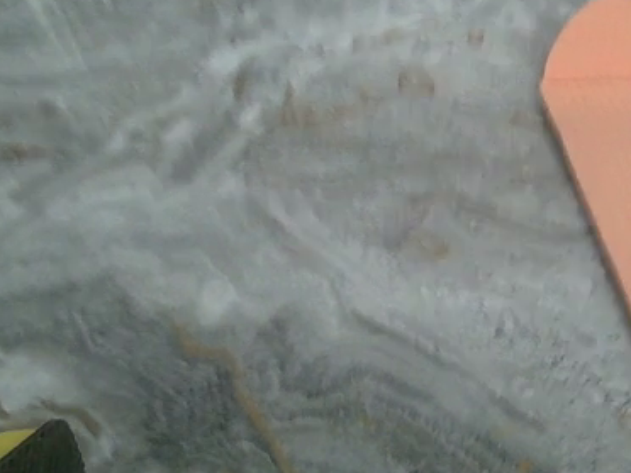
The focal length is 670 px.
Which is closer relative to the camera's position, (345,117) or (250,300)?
(250,300)

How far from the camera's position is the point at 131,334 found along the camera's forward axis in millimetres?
194

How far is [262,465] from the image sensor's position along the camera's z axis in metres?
0.168

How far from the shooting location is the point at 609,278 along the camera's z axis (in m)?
0.186

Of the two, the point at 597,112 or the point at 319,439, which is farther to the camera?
the point at 597,112

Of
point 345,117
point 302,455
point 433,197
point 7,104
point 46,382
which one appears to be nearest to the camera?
point 302,455

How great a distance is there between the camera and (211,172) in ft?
0.742

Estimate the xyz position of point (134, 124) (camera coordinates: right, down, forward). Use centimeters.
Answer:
(-6.4, -4.0, 24.3)

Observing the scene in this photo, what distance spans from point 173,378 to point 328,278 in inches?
1.99

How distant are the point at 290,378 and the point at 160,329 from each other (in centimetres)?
4.1

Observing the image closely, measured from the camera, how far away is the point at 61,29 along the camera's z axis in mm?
281

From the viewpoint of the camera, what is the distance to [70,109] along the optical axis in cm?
25.2

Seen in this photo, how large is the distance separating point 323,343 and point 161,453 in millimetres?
49

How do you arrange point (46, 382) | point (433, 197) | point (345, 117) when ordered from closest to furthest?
point (46, 382) < point (433, 197) < point (345, 117)

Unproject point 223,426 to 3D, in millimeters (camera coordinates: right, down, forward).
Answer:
(-23, 49, 175)

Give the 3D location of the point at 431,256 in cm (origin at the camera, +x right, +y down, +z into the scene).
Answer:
(3.5, 0.6, 19.7)

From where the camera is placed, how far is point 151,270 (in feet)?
0.675

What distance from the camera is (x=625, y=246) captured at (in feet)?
0.620

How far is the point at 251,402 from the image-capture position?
17.7 centimetres

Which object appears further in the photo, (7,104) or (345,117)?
(7,104)

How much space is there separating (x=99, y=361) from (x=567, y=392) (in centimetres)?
12.6

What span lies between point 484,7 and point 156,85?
0.132 m

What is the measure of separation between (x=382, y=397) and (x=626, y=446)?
0.204 feet
